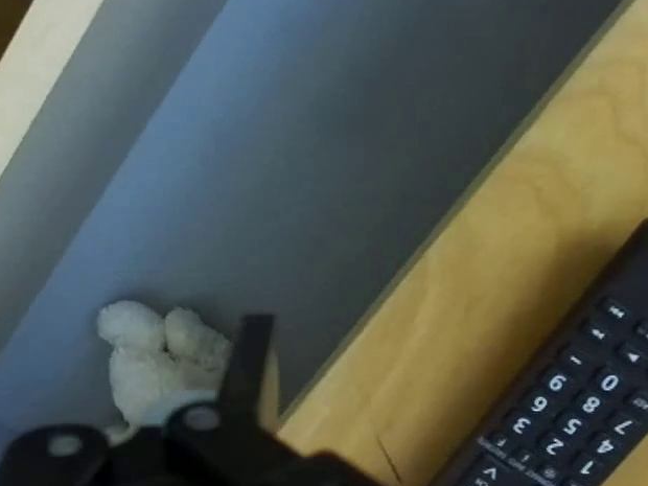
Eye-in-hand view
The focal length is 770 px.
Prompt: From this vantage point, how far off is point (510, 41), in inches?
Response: Estimated at 19.0 inches.

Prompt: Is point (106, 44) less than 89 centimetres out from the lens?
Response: Yep

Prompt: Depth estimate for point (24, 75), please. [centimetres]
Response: Close to 34.6 centimetres.

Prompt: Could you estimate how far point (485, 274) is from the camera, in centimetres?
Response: 29.0 centimetres, roughly.

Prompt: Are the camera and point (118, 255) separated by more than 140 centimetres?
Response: Nope

